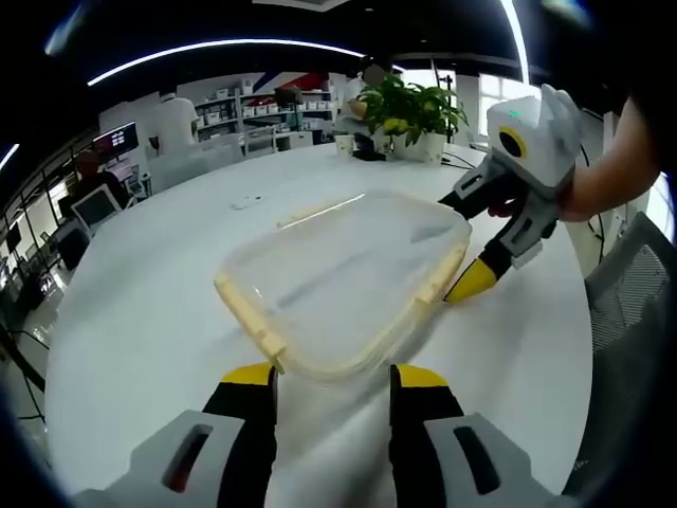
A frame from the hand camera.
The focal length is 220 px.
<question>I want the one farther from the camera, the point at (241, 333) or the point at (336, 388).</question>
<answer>point at (241, 333)</answer>
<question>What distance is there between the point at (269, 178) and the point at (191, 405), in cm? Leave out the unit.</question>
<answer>56.7</answer>
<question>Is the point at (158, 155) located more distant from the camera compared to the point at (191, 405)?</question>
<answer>Yes.</answer>
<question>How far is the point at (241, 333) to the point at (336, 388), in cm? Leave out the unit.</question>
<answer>9.1</answer>
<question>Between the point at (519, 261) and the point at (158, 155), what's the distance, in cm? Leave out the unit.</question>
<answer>280.1</answer>
